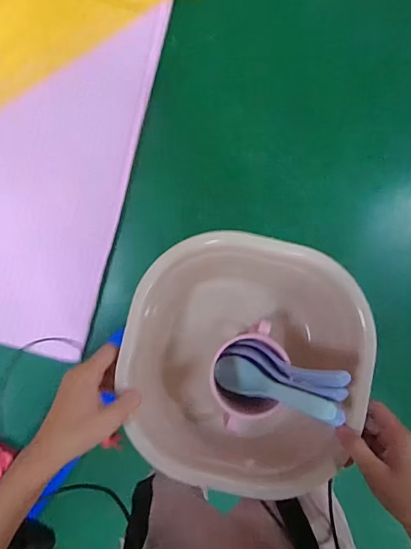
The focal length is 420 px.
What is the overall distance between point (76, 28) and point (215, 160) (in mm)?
573

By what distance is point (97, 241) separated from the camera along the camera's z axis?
4.053 ft

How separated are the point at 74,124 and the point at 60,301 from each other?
0.515m

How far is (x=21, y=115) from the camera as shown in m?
1.124

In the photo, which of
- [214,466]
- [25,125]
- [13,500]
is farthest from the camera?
[25,125]

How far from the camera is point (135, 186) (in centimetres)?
125.5

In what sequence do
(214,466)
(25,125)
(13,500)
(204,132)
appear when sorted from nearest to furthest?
(13,500), (214,466), (25,125), (204,132)

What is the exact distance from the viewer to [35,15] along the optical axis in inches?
49.45

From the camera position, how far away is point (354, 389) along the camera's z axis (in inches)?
16.38

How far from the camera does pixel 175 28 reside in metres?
1.230

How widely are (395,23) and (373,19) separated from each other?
0.068 meters

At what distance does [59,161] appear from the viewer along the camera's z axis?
1176 millimetres

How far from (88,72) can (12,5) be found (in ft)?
1.394

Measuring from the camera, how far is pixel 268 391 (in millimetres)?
414

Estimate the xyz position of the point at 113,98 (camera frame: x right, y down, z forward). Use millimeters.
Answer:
(-246, -473, 1123)

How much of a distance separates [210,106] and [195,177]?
212mm

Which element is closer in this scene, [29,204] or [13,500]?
[13,500]

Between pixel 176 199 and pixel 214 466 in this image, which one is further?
pixel 176 199

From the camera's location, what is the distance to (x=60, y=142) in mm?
1151

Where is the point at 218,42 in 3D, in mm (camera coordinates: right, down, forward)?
(39, -676, 1220)

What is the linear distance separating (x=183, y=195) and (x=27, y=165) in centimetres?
45.2

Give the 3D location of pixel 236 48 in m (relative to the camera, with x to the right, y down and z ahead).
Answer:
(0.093, -0.676, 1.251)

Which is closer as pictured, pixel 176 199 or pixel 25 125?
pixel 25 125
